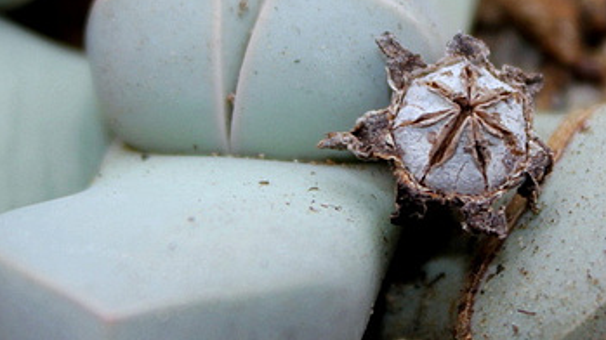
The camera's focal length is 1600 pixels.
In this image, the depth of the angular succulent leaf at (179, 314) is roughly 0.083 m.
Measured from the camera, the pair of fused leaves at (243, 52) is 0.095 m away.
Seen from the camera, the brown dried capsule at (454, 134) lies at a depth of 0.091 m.
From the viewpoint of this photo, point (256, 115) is 0.094 m away.
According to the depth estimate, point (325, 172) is 0.094 m from the camera.
